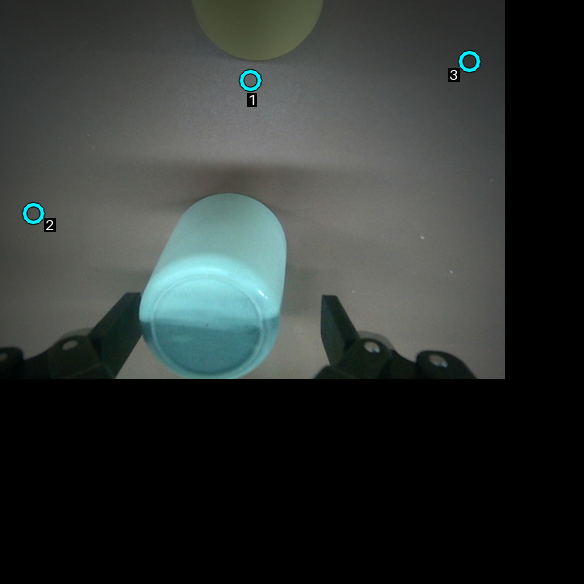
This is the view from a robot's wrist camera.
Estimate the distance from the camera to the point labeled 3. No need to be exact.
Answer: 18 cm.
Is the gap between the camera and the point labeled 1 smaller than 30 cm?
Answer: Yes.
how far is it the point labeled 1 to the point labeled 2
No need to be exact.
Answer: 16 cm.
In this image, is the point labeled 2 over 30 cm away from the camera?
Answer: No.
